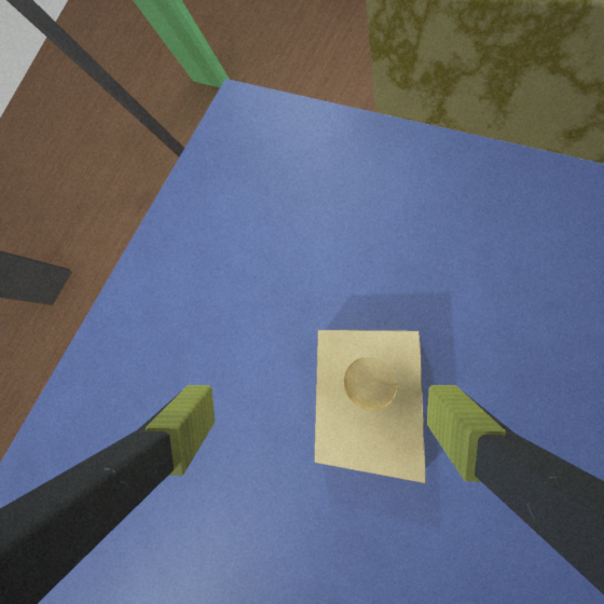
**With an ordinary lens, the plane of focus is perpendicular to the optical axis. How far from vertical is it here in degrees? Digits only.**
68

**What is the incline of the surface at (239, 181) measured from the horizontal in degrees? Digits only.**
0

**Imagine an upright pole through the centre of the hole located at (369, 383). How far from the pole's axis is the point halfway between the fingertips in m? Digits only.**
0.011

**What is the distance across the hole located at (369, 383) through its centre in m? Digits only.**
0.034

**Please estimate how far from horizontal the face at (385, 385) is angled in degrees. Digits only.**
0

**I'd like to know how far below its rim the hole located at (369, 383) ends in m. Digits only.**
0.011

